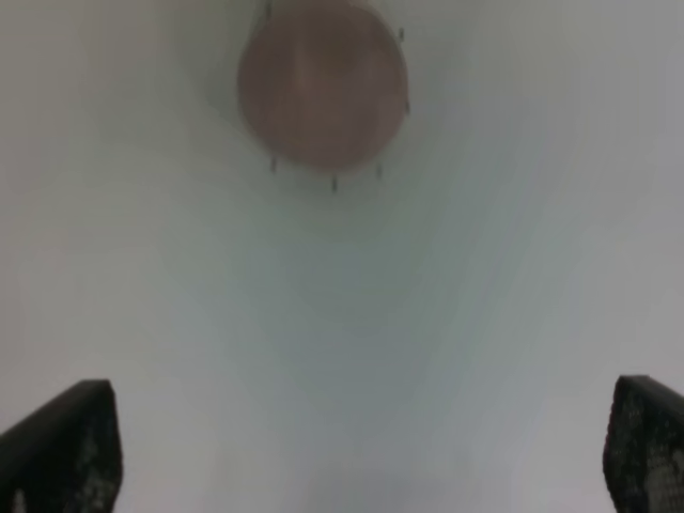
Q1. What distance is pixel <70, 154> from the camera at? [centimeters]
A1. 29.7

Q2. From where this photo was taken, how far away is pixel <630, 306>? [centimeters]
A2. 28.7

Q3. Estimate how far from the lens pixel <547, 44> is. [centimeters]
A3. 29.4

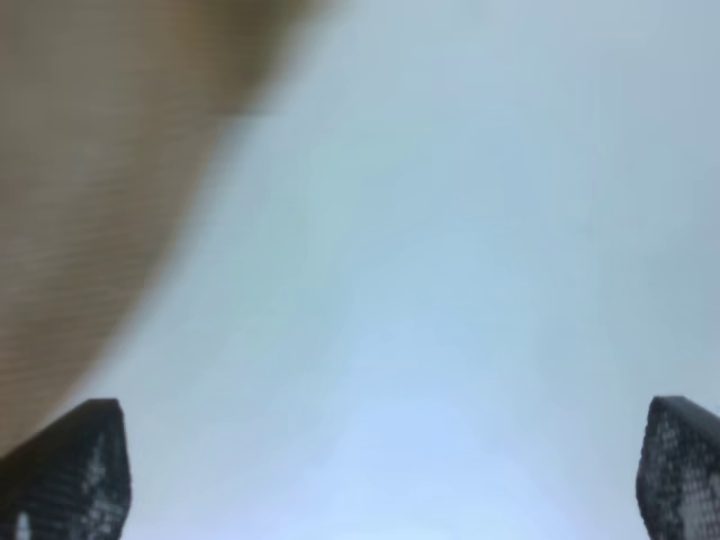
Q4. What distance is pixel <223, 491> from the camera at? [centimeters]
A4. 26.4

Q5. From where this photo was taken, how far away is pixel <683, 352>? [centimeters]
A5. 24.7

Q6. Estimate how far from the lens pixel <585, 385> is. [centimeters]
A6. 25.0

